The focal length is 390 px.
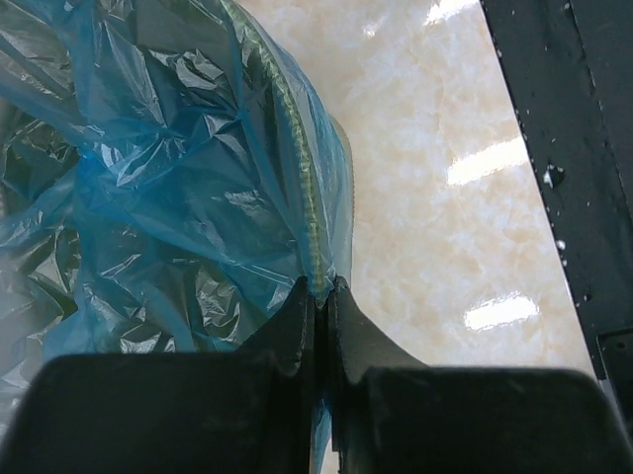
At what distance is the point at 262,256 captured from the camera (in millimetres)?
197

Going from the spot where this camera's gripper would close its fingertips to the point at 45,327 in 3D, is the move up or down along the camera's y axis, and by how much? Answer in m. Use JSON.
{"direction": "down", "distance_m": 0.033}

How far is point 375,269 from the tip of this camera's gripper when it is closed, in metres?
0.28

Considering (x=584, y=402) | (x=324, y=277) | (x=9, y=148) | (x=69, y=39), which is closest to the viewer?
(x=584, y=402)

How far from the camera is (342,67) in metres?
0.38

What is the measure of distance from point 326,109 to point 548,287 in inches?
11.15

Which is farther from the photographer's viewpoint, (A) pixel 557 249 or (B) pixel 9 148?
(A) pixel 557 249

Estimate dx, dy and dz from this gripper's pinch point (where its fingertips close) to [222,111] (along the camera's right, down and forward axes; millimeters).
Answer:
(-49, -80, 36)

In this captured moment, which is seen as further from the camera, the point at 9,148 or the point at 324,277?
the point at 9,148

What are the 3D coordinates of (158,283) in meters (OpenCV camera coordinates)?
(-0.090, 0.026, 0.213)

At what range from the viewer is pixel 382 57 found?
1.216ft

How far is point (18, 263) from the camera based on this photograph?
22.0 cm

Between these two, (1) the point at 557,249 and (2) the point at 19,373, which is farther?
(1) the point at 557,249

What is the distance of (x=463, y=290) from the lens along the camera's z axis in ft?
1.31

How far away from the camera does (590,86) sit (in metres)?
0.33

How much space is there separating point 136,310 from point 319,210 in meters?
0.15

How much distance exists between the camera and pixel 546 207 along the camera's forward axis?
14.18 inches

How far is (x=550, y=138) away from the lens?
0.34 meters

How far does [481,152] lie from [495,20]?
0.376 ft

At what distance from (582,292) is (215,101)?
1.222 feet

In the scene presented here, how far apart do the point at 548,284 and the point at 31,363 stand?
1.377ft

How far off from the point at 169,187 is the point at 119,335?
0.283 feet

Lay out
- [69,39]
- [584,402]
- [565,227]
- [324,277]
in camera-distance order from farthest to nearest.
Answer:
[565,227] > [69,39] > [324,277] > [584,402]

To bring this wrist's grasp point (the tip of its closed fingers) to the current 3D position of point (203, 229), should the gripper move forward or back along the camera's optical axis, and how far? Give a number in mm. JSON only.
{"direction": "forward", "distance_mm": 55}

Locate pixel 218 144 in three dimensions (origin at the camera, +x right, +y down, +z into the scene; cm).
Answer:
(-5.2, -4.7, 19.5)

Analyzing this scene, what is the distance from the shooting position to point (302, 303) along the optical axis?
4.45 inches

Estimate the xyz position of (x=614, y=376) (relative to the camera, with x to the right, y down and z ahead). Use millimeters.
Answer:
(284, 135, 370)
